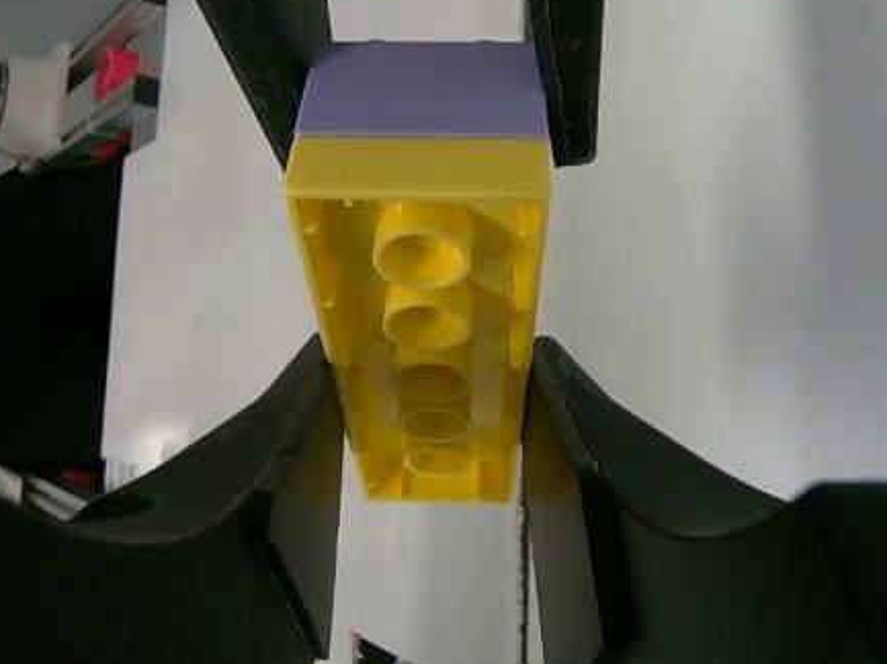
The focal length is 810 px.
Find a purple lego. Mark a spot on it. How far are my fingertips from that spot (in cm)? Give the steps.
Where the fingertips would meet: at (434, 358), depth ~ 14.9 cm
Purple lego: at (382, 87), depth ~ 10.6 cm
Forward = object depth - fingertip depth = 10.6 - 14.9 = -4.3 cm
Right of the fingertips ~ -0.6 cm
Down from the fingertips ~ -4.2 cm
Total distance = sqrt(forward**2 + right**2 + down**2) = sqrt((-4.3)**2 + (-0.6)**2 + (-4.2)**2) = 6.0 cm
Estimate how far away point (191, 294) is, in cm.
68.4
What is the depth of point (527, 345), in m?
0.120
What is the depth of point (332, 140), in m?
0.099
